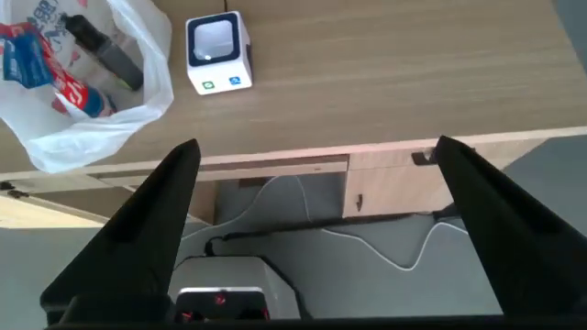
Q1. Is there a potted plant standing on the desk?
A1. No, there is not.

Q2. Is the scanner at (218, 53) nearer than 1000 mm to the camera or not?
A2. yes

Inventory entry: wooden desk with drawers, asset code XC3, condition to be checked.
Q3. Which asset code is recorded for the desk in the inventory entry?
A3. The recorded asset code is XC3.

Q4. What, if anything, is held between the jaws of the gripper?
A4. The gripper is not holding anything.

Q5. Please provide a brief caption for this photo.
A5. Gripper above a wooden desk

